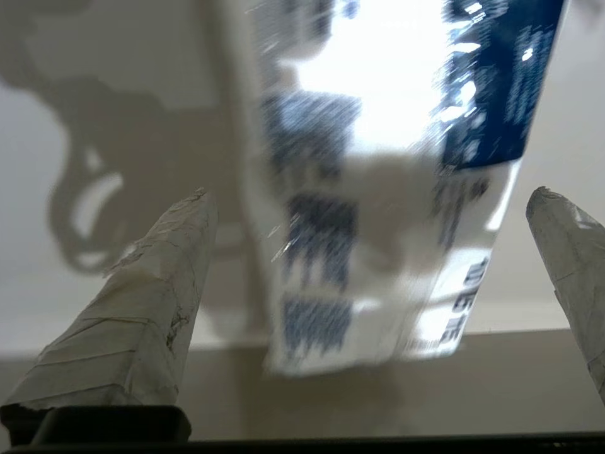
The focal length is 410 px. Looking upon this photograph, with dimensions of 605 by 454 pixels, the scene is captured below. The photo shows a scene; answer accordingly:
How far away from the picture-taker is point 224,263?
0.674 feet

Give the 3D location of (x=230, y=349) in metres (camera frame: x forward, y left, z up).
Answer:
(0.244, 0.042, -0.072)

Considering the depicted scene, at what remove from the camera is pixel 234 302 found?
0.22 metres

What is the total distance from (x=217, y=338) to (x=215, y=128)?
130mm

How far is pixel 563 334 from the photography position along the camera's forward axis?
0.829 ft

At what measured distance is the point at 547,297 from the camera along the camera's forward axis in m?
0.24

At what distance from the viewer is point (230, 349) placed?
0.805 feet

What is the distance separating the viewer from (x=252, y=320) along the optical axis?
233 millimetres

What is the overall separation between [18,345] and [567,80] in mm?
290

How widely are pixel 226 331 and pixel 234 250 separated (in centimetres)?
6.2

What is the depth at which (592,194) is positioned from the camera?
191 millimetres

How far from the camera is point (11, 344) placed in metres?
0.22

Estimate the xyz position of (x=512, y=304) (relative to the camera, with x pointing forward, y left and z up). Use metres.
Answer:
(0.237, -0.128, -0.047)

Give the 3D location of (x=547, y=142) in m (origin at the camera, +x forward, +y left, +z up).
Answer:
(0.171, -0.109, 0.038)

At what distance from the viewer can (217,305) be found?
22.7cm
